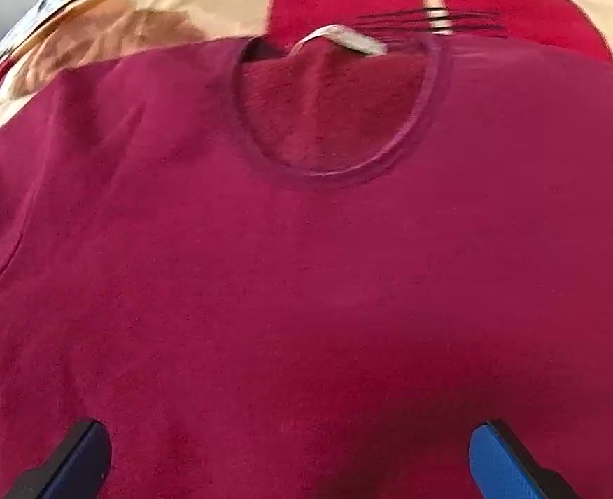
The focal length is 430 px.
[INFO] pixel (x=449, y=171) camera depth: 154 millimetres.
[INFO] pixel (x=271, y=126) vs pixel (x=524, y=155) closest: Pixel (x=524, y=155).
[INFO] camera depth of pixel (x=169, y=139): 192 millimetres.
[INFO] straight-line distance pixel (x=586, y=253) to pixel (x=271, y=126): 137 millimetres.
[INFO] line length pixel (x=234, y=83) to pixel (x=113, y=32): 193 millimetres.
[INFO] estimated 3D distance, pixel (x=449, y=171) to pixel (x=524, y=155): 32 millimetres.
